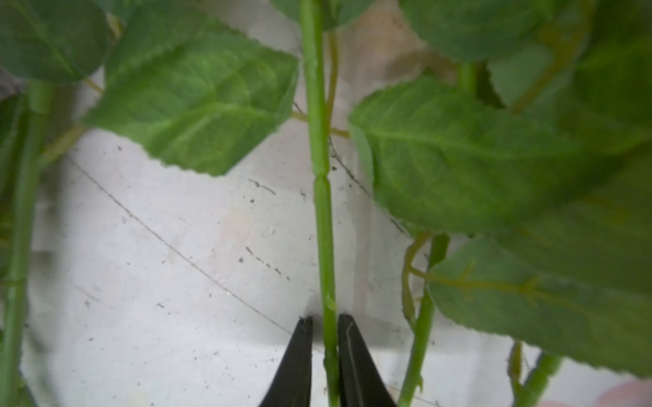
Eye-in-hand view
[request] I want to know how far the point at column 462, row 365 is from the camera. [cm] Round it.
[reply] 10 centimetres
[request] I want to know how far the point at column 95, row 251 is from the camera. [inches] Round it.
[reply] 4 inches
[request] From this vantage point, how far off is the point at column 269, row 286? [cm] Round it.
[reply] 9 centimetres
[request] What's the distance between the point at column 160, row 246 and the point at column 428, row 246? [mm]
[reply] 105 millimetres
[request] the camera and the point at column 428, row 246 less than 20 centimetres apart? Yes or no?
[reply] yes
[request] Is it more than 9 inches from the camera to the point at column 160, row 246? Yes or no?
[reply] no
